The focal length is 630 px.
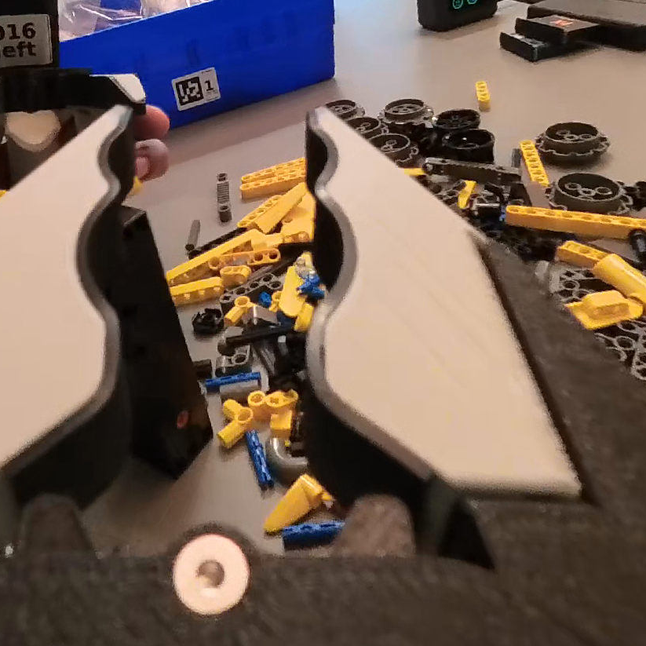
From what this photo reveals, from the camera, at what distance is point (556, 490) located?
0.073m

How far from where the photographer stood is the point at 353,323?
0.278 ft

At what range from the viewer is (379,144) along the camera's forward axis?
0.424 meters

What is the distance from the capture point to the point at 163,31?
1.518ft

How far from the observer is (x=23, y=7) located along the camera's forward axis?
0.297 meters

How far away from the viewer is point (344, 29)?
713mm

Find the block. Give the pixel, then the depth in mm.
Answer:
(156, 360), 221 mm

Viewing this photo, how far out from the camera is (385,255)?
0.095m

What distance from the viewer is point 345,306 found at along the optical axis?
0.086m

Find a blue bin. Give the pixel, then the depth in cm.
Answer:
[209, 42], 48.8 cm
